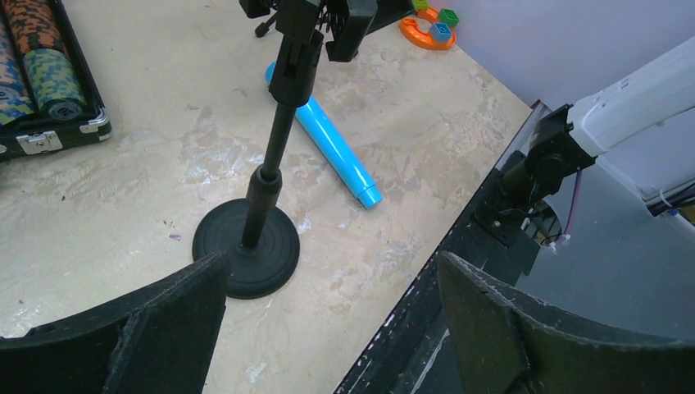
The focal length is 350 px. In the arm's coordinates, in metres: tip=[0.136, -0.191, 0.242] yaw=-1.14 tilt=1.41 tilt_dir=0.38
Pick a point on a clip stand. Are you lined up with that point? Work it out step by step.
Clip stand: at (247, 229)
Where the gripper would land, going straight down: (262, 347)
Error right in the picture ≈ -0.033 m
Error up in the picture ≈ 0.092 m
Picture right, in the arm's axes = (cos(yaw), sin(yaw)) = (cos(-1.14), sin(-1.14)) = (0.418, -0.909)
Picture up, in the arm's axes = (-sin(yaw), cos(yaw)) = (0.909, 0.418)
Move = error right × picture right + error up × picture up = -0.033 × (0.418, -0.909) + 0.092 × (0.909, 0.418) = (0.070, 0.068) m
Goal = tip + move = (0.136, -0.191) + (0.070, 0.068) = (0.206, -0.123) m
Distance to move = √(0.070² + 0.068²) = 0.098 m
Lined up (within 0.02 m)? 0.098 ≥ 0.02, so no
